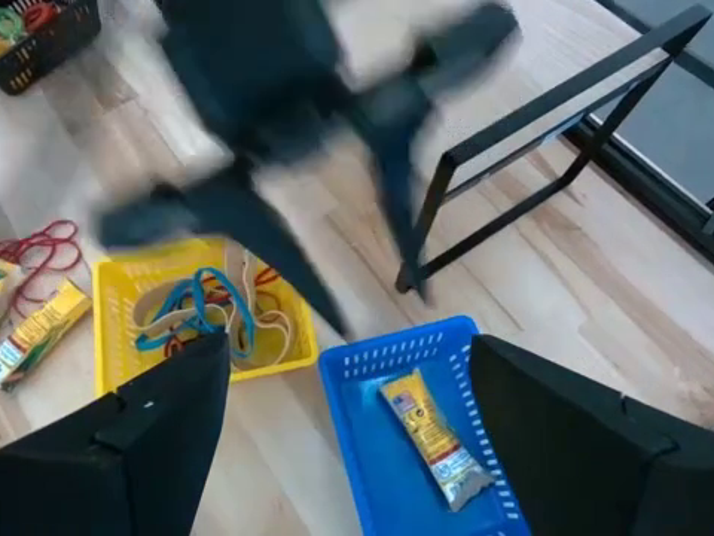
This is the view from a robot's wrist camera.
### Of two statements, 'the yellow tray at column 128, row 274 is left of the centre' and 'the yellow tray at column 128, row 274 is right of the centre', which is true, the second or the first?
the first

### If this photo were rotated 90 degrees counterclockwise, would the yellow pack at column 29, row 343 be above or below the packet at column 461, row 477?
below

### Would the yellow pack be cut away before the middle if you cropped the photo bit by bit from its left side?
yes

### A gripper heading camera-right to come level with the packet at column 461, row 477 halts here. Which error is this, overshot or stopped short?
stopped short

### In a top-to-bottom list of what's in the photo, would the packet at column 461, row 477 be placed ahead of the yellow pack?
no

### Looking at a transparency of this image from its reverse side, is the yellow tray at column 128, row 274 to the left or right?
right

